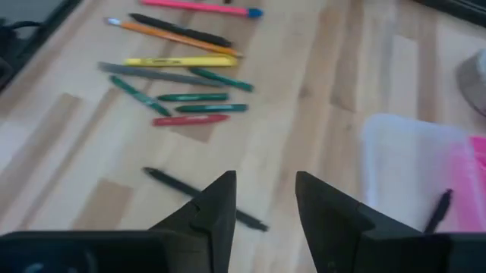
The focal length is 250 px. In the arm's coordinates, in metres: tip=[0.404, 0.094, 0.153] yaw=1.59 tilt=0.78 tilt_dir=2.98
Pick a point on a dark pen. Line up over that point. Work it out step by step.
Dark pen: at (245, 218)
Where the gripper would land: (226, 216)
Gap right in the picture ≈ 0.019 m
Gap up in the picture ≈ -0.003 m
Picture right, in the arm's axes = (cos(yaw), sin(yaw)) = (cos(1.59), sin(1.59)) = (-0.019, 1.000)
Picture up, in the arm's axes = (-sin(yaw), cos(yaw)) = (-1.000, -0.019)
Move = gap right · picture right + gap up · picture up = 0.019 · (-0.019, 1.000) + (-0.003) · (-1.000, -0.019) = (0.003, 0.019) m
Goal = tip + move = (0.404, 0.094) + (0.003, 0.019) = (0.407, 0.113) m
Length of the move = √(0.003² + 0.019²) = 0.019 m
Lined up already (within 0.02 m)? 0.019 < 0.02, so yes
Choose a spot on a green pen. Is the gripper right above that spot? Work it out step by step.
Green pen: at (140, 97)
Where the gripper would land: (226, 216)
Gap right in the picture ≈ -0.107 m
Gap up in the picture ≈ 0.131 m
Picture right, in the arm's axes = (cos(yaw), sin(yaw)) = (cos(1.59), sin(1.59)) = (-0.019, 1.000)
Picture up, in the arm's axes = (-sin(yaw), cos(yaw)) = (-1.000, -0.019)
Move = gap right · picture right + gap up · picture up = -0.107 · (-0.019, 1.000) + 0.131 · (-1.000, -0.019) = (-0.129, -0.109) m
Goal = tip + move = (0.404, 0.094) + (-0.129, -0.109) = (0.275, -0.015) m
Length of the move = √((-0.129)² + (-0.109)²) = 0.169 m
Lined up (within 0.02 m)? 0.169 ≥ 0.02, so no
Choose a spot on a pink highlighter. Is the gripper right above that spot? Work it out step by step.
Pink highlighter: at (250, 12)
Where the gripper would land: (226, 216)
Gap right in the picture ≈ 0.026 m
Gap up in the picture ≈ 0.293 m
Picture right, in the arm's axes = (cos(yaw), sin(yaw)) = (cos(1.59), sin(1.59)) = (-0.019, 1.000)
Picture up, in the arm's axes = (-sin(yaw), cos(yaw)) = (-1.000, -0.019)
Move = gap right · picture right + gap up · picture up = 0.026 · (-0.019, 1.000) + 0.293 · (-1.000, -0.019) = (-0.293, 0.020) m
Goal = tip + move = (0.404, 0.094) + (-0.293, 0.020) = (0.111, 0.114) m
Length of the move = √((-0.293)² + 0.020²) = 0.294 m
Lined up (within 0.02 m)? 0.294 ≥ 0.02, so no
